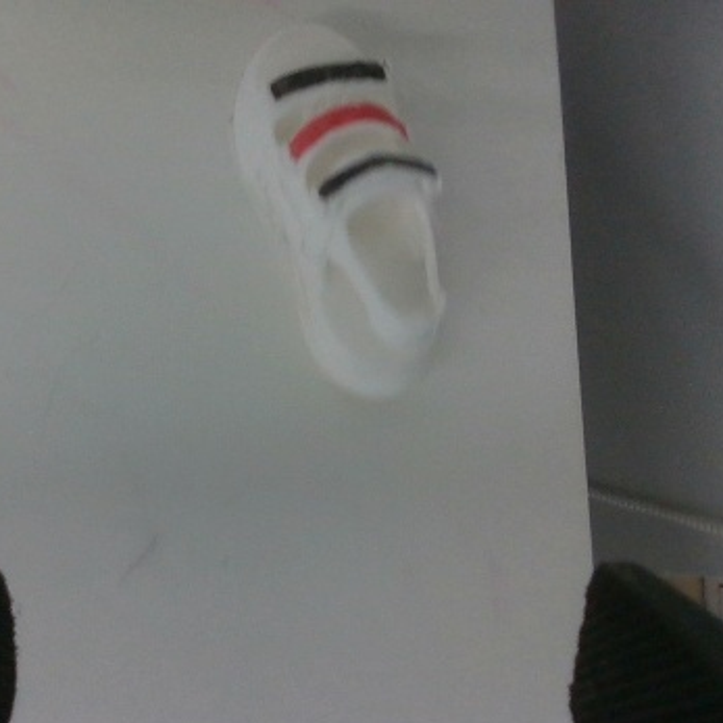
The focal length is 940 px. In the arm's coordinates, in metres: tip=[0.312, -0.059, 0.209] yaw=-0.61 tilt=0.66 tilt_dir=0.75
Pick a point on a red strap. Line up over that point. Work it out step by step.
Red strap: at (353, 113)
Where the gripper would land: (171, 650)
Error right in the image ≈ 0.050 m
Error up in the image ≈ 0.163 m
Image right, in the arm's axes = (cos(yaw), sin(yaw)) = (cos(-0.61), sin(-0.61)) = (0.820, -0.573)
Image up, in the arm's axes = (-sin(yaw), cos(yaw)) = (0.573, 0.820)
Move = error right · image right + error up · image up = 0.050 · (0.820, -0.573) + 0.163 · (0.573, 0.820) = (0.134, 0.105) m
Goal = tip + move = (0.312, -0.059) + (0.134, 0.105) = (0.446, 0.046) m
Length of the move = √(0.134² + 0.105²) = 0.170 m
Lined up already (within 0.02 m)? 0.170 ≥ 0.02, so no
